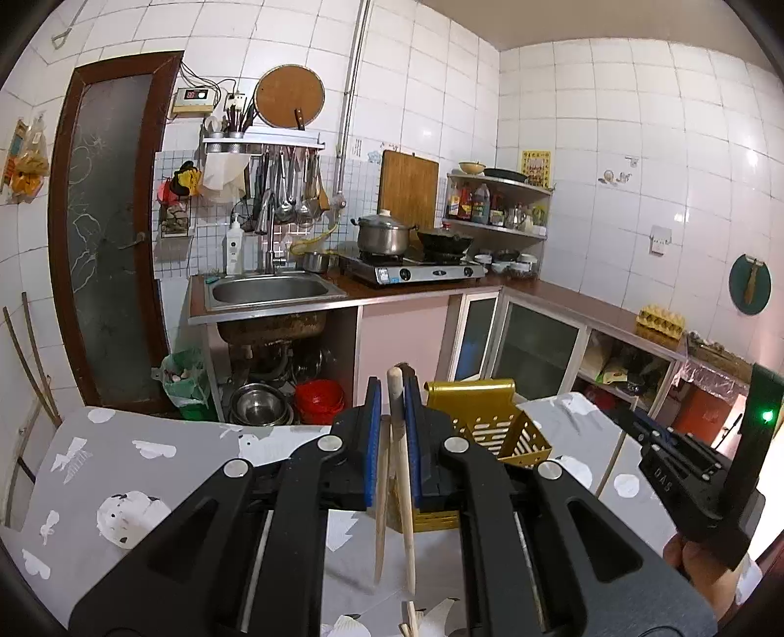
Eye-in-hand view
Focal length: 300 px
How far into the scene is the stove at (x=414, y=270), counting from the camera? Looks like 1301 mm.
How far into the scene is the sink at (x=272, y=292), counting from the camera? Looks like 1091 mm.
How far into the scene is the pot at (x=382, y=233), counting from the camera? Looks like 1295 mm.
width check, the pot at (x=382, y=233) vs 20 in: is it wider no
